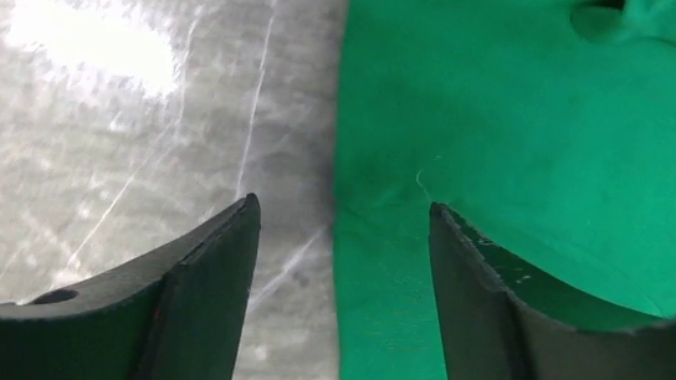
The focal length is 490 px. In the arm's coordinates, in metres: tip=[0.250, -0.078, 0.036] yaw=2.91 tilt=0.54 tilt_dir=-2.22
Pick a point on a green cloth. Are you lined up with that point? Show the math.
Green cloth: pixel (553, 66)
Where the gripper would land: (328, 172)
Gap right in the picture ≈ 0.081 m
Gap up in the picture ≈ 0.037 m
Picture right, in the arm's axes = (cos(yaw), sin(yaw)) = (cos(2.91), sin(2.91)) = (-0.973, 0.230)
Picture up, in the arm's axes = (-sin(yaw), cos(yaw)) = (-0.230, -0.973)
Move = gap right · picture right + gap up · picture up = 0.081 · (-0.973, 0.230) + 0.037 · (-0.230, -0.973) = (-0.087, -0.017) m
Target = tip + move = (0.250, -0.078) + (-0.087, -0.017) = (0.163, -0.095) m
Length of the move = √((-0.087)² + (-0.017)²) = 0.089 m
Lined up (within 0.02 m)? 0.089 ≥ 0.02, so no
